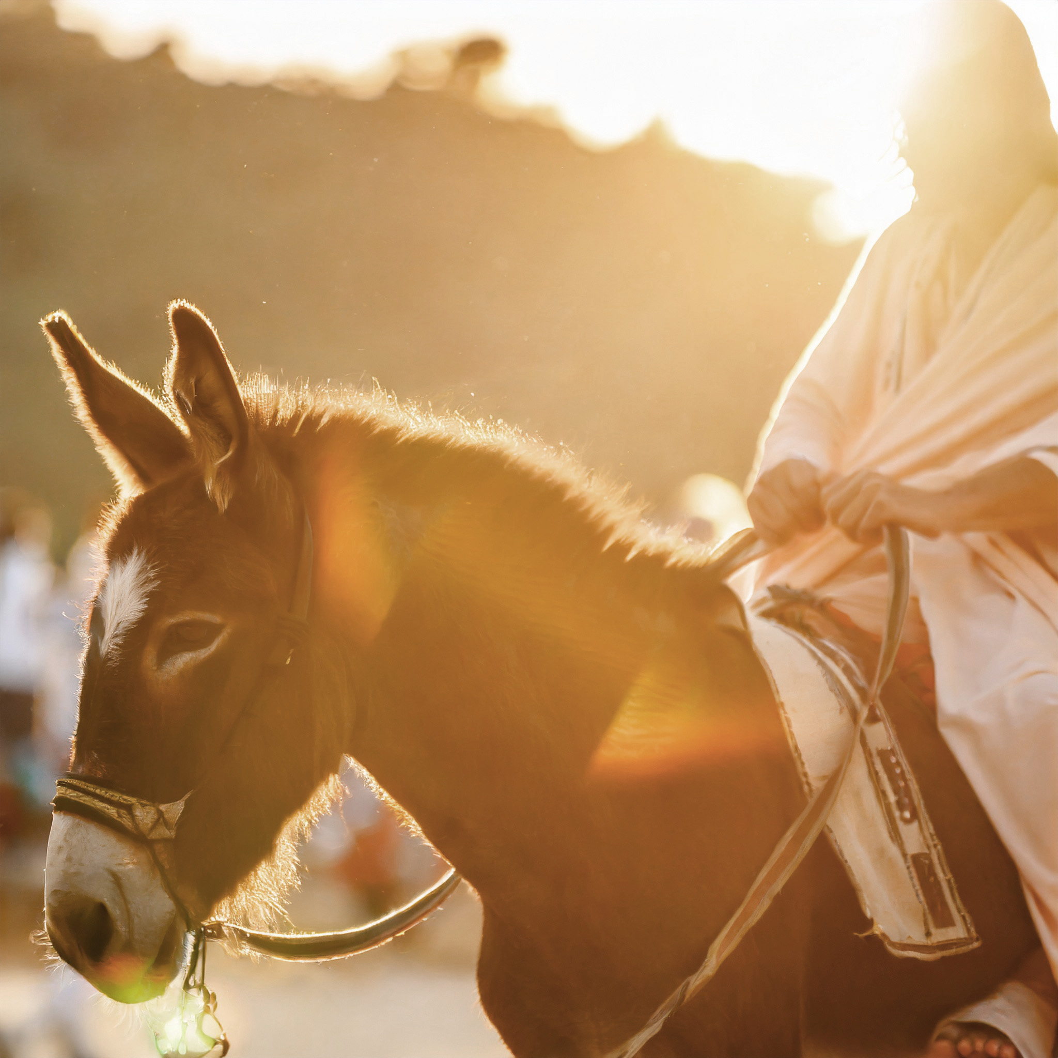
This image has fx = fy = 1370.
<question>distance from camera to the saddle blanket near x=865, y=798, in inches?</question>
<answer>46.7 inches</answer>
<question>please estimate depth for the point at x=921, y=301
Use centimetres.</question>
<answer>144.3 centimetres</answer>
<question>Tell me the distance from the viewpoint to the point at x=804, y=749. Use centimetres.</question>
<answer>118.4 centimetres</answer>
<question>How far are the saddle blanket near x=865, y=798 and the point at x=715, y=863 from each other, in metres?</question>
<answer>0.142 metres</answer>
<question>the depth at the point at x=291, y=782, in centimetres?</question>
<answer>114.7 centimetres</answer>
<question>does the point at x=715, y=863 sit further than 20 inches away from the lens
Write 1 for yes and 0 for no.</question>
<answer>1</answer>
